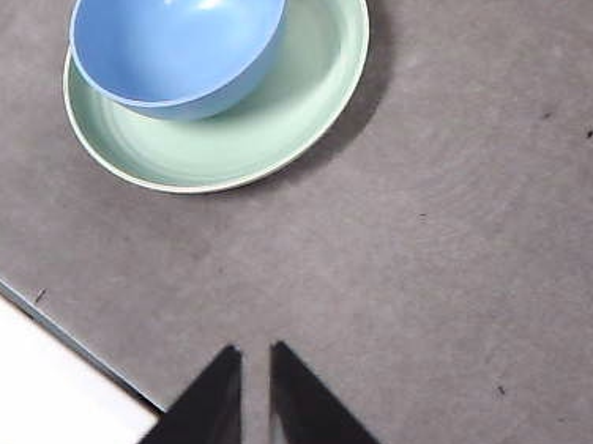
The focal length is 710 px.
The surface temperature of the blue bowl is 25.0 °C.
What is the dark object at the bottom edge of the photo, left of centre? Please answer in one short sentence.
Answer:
It is the pair of dark gripper fingers.
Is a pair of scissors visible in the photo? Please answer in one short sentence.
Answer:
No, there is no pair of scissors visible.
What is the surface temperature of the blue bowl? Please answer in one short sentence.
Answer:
The surface temperature of the blue bowl is 25.0 °C.
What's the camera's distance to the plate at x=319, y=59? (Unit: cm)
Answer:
Approximately 44.4 cm
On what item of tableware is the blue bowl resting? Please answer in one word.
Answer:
Plate
